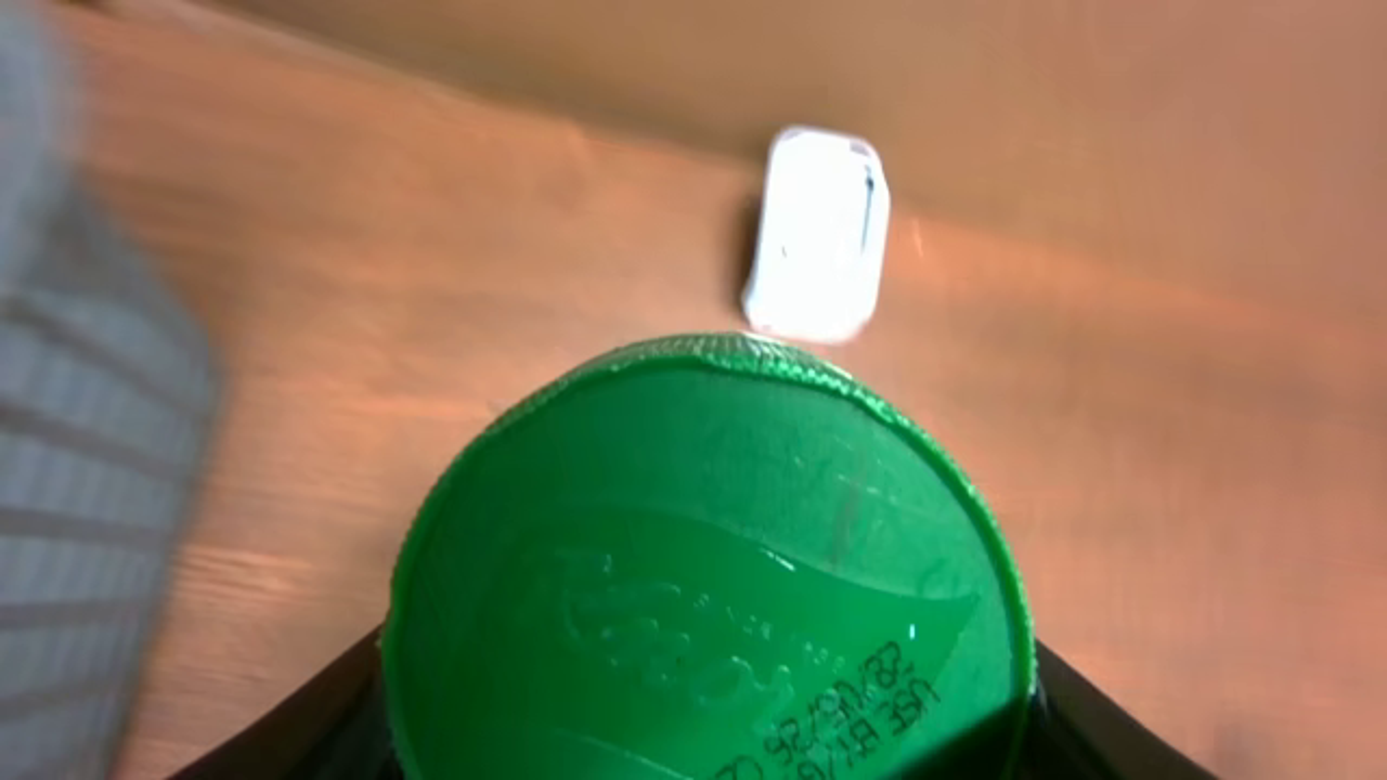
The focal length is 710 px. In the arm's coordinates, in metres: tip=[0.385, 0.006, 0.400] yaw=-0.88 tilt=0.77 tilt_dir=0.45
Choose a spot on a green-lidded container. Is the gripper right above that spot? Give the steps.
Green-lidded container: pixel (709, 603)
Where the gripper would land: (688, 640)
Offset right in the image ~ -0.005 m (measured parallel to the ground, though from here the point appears right of the landing spot)
Offset up in the image ~ 0.005 m
Image right, in the arm's axes = (cos(yaw), sin(yaw)) = (cos(-0.88), sin(-0.88)) = (0.637, -0.771)
Image up, in the arm's axes = (-sin(yaw), cos(yaw)) = (0.771, 0.637)
Move = offset right * image right + offset up * image up = -0.005 * (0.637, -0.771) + 0.005 * (0.771, 0.637) = (0.001, 0.007) m
New position = tip + move = (0.385, 0.006) + (0.001, 0.007) = (0.386, 0.013) m
Distance to move = sqrt(0.001**2 + 0.007**2) = 0.007 m
Lined up (within 0.02 m)? 0.007 < 0.02, so yes
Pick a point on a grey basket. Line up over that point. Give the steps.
Grey basket: pixel (109, 375)
Where the gripper would land: (688, 640)
Offset right in the image ~ -0.216 m
Offset up in the image ~ 0.100 m
Image right, in the arm's axes = (cos(yaw), sin(yaw)) = (cos(-0.88), sin(-0.88)) = (0.637, -0.771)
Image up, in the arm's axes = (-sin(yaw), cos(yaw)) = (0.771, 0.637)
Move = offset right * image right + offset up * image up = -0.216 * (0.637, -0.771) + 0.100 * (0.771, 0.637) = (-0.060, 0.230) m
New position = tip + move = (0.385, 0.006) + (-0.060, 0.230) = (0.325, 0.236) m
Distance to move = sqrt((-0.060)**2 + 0.230**2) = 0.238 m
Lined up to begin with (within 0.02 m)? 0.238 >= 0.02, so no
